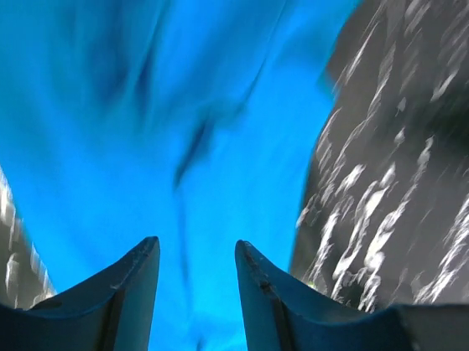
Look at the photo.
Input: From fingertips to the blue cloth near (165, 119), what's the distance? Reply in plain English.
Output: The blue cloth is located 3.3 inches from the end effector's fingertips.
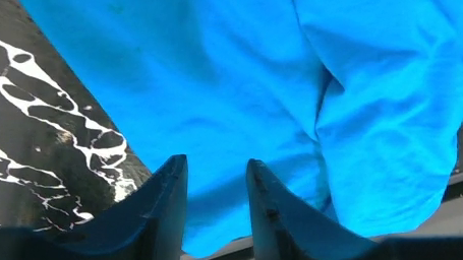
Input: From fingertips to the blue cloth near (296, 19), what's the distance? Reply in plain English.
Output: The blue cloth is located 2.8 inches from the end effector's fingertips.
